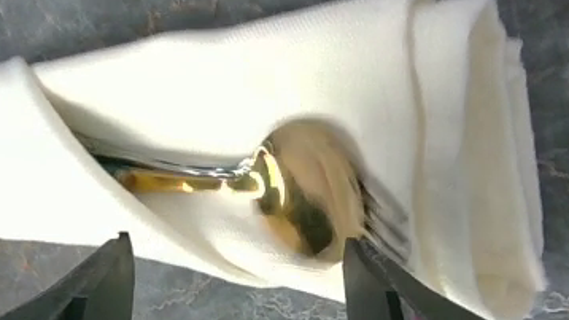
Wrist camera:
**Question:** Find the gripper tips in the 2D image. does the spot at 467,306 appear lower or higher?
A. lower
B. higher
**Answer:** A. lower

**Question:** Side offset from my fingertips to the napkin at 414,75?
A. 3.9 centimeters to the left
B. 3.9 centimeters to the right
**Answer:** B. 3.9 centimeters to the right

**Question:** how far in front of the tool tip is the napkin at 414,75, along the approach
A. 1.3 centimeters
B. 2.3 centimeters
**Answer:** B. 2.3 centimeters

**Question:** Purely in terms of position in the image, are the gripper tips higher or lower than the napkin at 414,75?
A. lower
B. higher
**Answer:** A. lower

